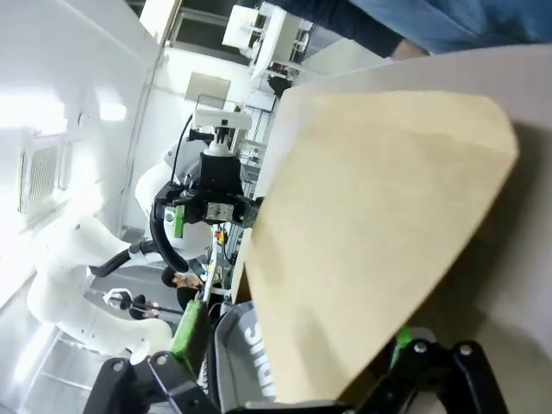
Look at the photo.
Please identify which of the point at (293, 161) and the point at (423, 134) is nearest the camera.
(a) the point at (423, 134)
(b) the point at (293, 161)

a

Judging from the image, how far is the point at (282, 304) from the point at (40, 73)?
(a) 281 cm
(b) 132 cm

a

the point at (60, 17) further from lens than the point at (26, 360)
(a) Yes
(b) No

b

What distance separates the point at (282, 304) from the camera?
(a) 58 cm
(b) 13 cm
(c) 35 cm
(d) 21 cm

d

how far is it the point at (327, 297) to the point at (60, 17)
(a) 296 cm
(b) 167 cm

a

